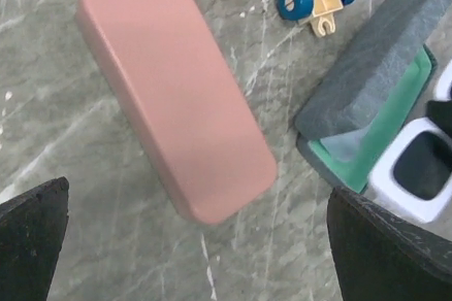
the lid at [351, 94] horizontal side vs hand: Right.
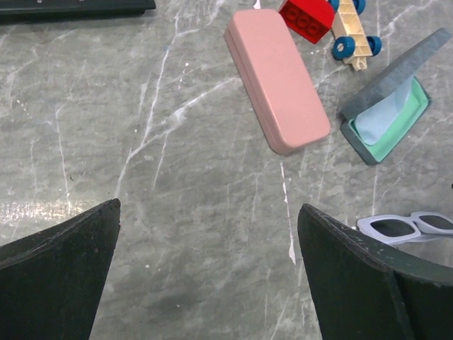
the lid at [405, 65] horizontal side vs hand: Right.
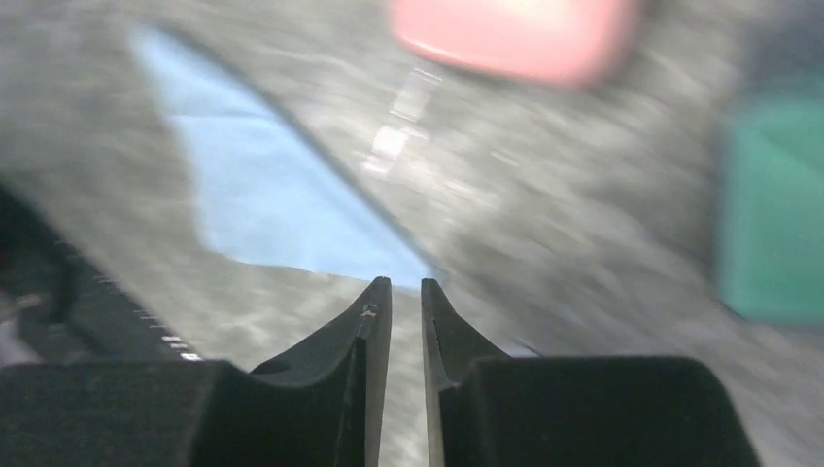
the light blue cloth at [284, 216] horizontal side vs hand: Left.
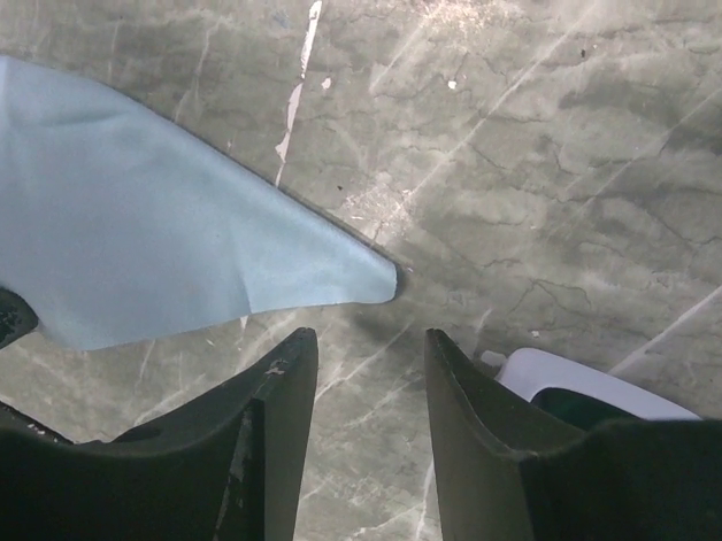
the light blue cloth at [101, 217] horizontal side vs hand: Left.
